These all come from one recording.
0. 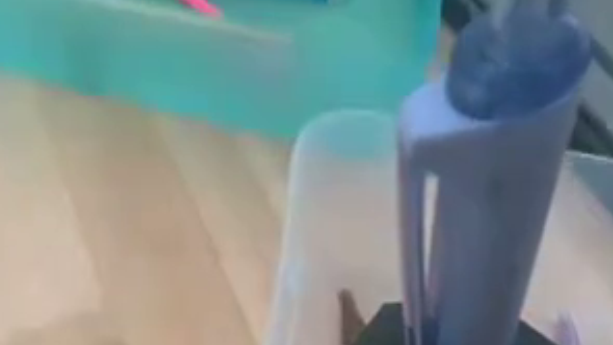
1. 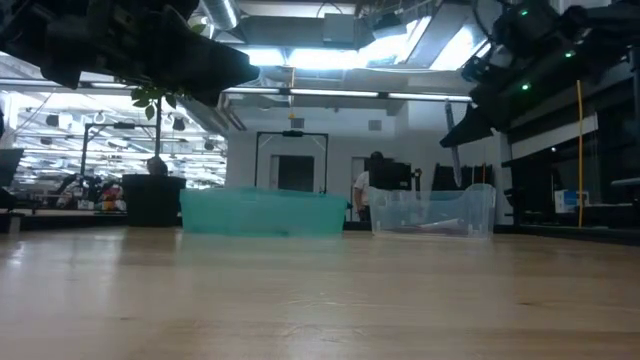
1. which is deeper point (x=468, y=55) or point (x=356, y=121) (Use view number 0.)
Point (x=356, y=121).
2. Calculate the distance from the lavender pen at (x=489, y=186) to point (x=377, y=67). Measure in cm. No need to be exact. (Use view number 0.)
24 centimetres.
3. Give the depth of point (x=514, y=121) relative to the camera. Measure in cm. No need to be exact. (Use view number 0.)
6 centimetres.
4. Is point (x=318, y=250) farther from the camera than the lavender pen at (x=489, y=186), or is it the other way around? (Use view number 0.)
Point (x=318, y=250).
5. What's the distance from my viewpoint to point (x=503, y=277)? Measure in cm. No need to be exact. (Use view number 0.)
7 centimetres.
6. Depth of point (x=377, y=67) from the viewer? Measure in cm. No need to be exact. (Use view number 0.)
30 centimetres.
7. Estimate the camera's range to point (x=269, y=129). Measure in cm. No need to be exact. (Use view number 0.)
35 centimetres.
